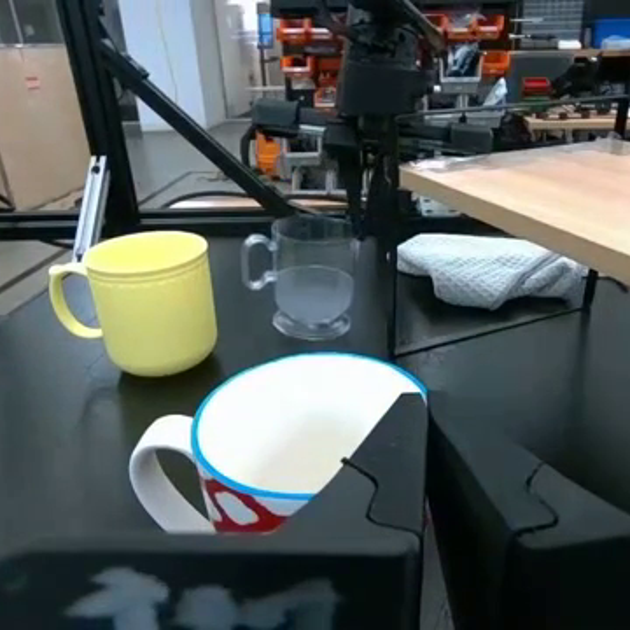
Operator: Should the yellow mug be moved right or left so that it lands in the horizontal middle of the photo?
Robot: right
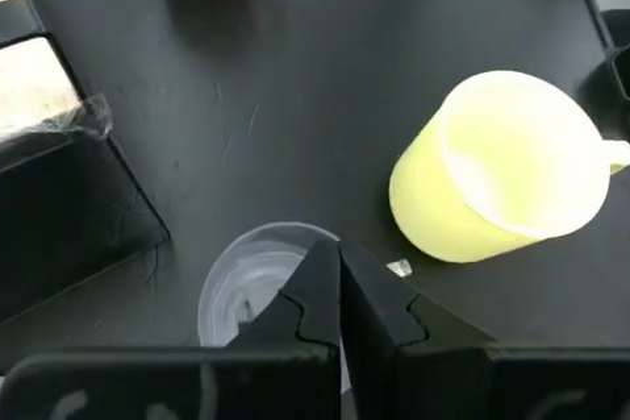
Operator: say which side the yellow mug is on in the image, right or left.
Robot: right
